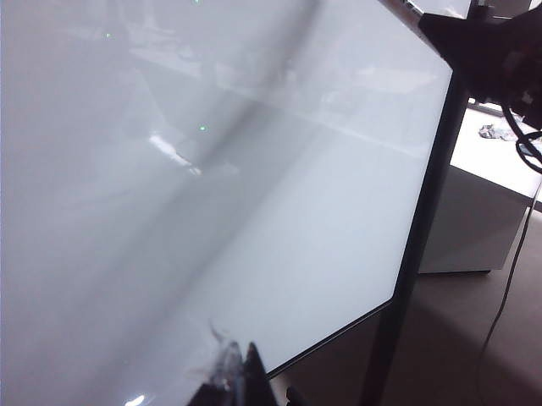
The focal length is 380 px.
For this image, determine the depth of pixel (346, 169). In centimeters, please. Around 46.7 cm.
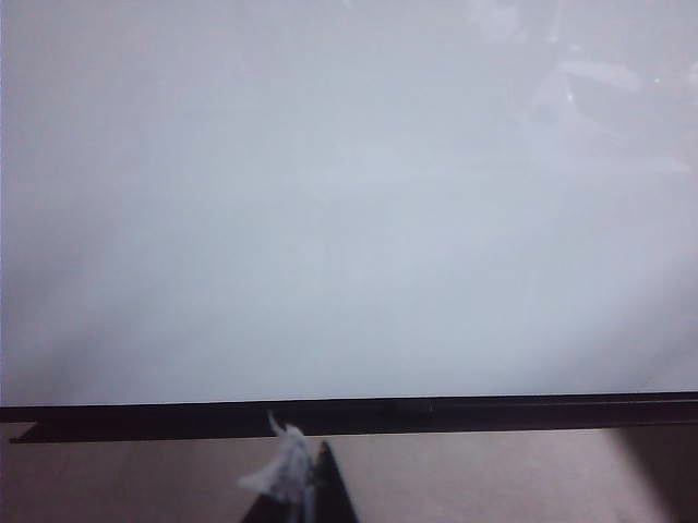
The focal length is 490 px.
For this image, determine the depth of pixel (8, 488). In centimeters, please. Around 44.4 cm.
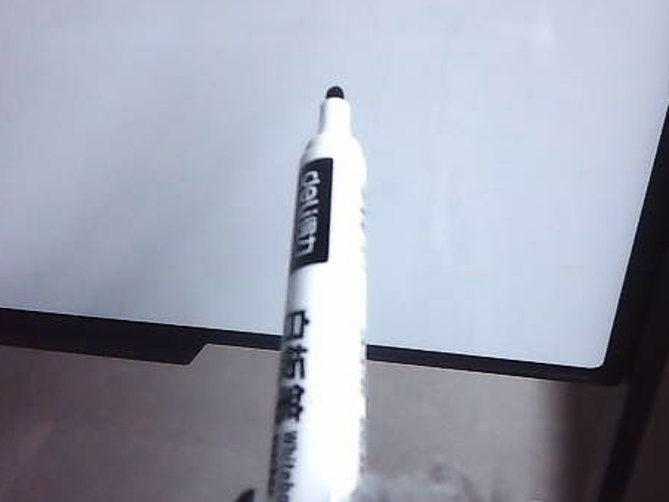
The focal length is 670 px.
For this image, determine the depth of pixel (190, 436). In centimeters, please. Around 144.0 cm.
